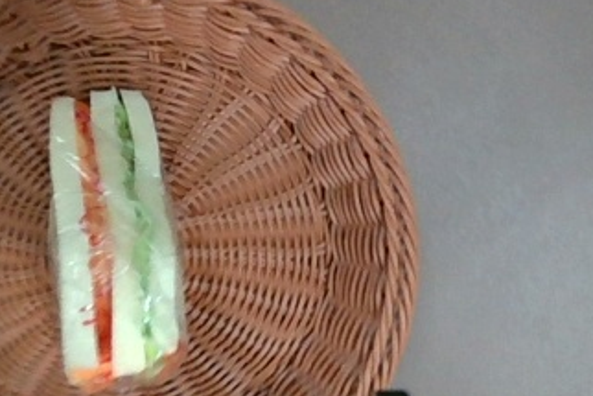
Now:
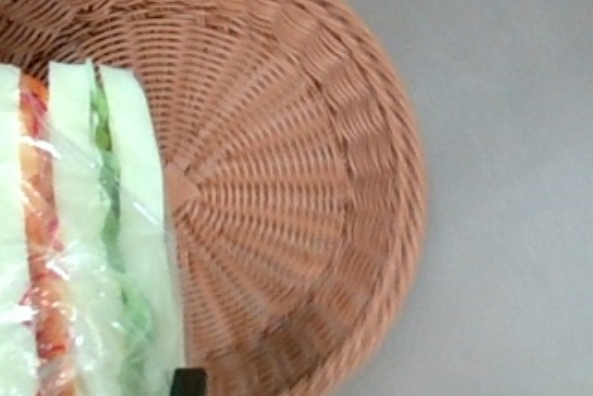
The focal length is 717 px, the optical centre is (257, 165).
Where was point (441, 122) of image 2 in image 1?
[428, 163]
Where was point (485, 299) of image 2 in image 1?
[483, 356]
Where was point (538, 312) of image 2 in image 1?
[542, 367]
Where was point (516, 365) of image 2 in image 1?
out of view
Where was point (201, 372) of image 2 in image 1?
on the gripper
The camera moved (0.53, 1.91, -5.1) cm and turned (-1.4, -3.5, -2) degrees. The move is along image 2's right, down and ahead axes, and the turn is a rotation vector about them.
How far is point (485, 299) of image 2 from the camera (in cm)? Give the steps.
Same point in image 1: (483, 356)
Lens distortion: small
With the camera's turn undone = (483, 356) rotated by (1.4, 3.5, 2) degrees = (524, 350)
Shift in y = 350 - 299 = 51 px
Pixels from centre = 350 - 165 = 185 px
Depth = (focal length · move down - pixels from centre · move ahead) / shift = (717 · 1.91 - 185 · (-5.1)) / 51 = (1369.47 - (-943.5)) / 51 = 2312.97 / 51 = 45.4 cm
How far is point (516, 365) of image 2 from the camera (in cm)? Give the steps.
Same point in image 1: out of view, so can't triangulate
Estimated depth ≈ 44.9 cm
